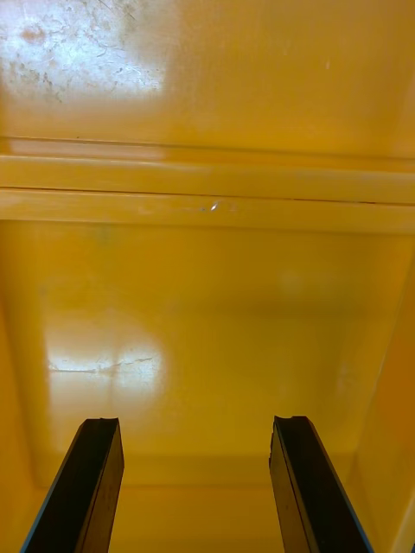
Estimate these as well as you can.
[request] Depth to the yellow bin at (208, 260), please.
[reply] About 24.1 centimetres.
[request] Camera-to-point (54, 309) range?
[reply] About 25.1 centimetres.
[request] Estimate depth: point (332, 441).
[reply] About 31.0 centimetres.
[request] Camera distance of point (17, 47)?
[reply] About 19.1 centimetres.
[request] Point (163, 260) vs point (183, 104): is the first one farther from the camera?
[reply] Yes.
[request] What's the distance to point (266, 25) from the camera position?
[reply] About 19.2 centimetres.
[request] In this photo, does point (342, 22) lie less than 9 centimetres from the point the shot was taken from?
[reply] No.
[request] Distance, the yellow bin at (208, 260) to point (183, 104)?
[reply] About 10.2 centimetres.
